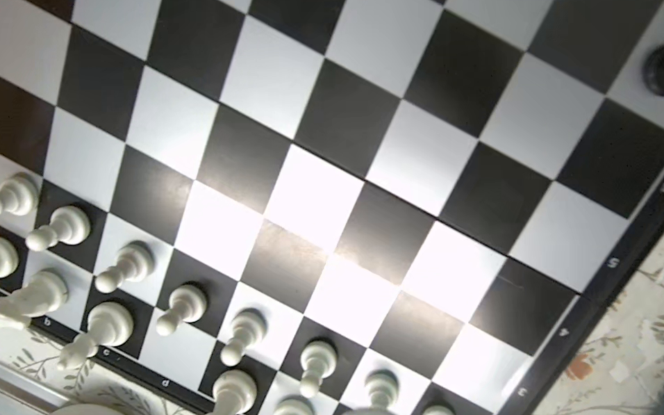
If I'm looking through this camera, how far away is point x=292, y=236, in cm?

19.6cm.

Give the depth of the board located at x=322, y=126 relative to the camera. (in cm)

18.1cm.

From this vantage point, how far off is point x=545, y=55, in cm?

15.7cm.

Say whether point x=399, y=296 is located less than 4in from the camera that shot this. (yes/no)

No.

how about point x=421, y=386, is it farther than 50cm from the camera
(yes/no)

No.

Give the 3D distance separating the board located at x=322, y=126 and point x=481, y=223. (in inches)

2.8in.

